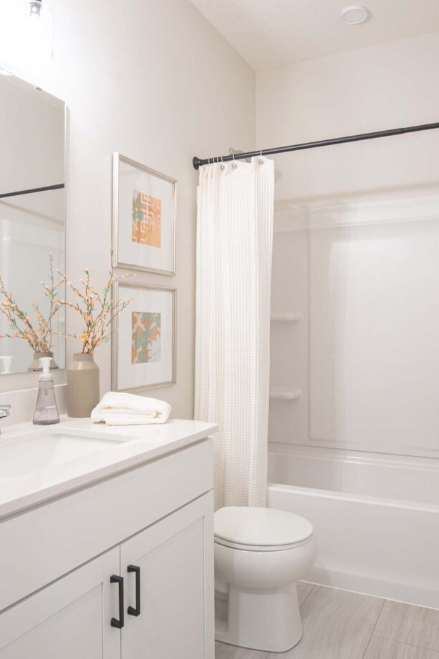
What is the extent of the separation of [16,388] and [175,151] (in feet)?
4.40

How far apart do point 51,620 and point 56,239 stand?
3.66 feet

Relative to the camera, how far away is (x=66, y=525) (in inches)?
40.9

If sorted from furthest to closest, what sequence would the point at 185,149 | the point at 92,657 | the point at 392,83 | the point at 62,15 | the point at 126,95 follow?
1. the point at 392,83
2. the point at 185,149
3. the point at 126,95
4. the point at 62,15
5. the point at 92,657

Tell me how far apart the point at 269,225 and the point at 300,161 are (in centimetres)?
101

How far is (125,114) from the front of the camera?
2076 millimetres

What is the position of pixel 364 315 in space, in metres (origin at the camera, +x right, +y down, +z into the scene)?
(0.81, -0.08, 2.99)

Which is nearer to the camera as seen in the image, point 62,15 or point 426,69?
point 62,15

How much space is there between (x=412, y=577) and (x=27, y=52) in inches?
92.1

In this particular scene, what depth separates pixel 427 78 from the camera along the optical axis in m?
2.86

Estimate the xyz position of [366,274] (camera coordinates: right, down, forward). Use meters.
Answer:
(0.82, -0.31, 2.99)

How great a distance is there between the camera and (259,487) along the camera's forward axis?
2.32 metres

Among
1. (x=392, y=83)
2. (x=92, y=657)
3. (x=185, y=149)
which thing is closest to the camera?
(x=92, y=657)

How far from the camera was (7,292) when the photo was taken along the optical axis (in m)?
1.55

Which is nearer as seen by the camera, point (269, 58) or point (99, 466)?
point (99, 466)

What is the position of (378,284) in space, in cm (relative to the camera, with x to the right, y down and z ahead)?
(88, -25, 296)

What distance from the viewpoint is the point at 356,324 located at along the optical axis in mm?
3011

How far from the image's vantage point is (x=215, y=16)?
267 cm

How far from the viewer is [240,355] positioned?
2342 mm

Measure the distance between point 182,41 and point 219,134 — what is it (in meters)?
0.49

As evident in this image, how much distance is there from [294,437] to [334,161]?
1.63 meters

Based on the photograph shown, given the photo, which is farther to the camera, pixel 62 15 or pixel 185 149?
pixel 185 149

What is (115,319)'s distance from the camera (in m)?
2.01
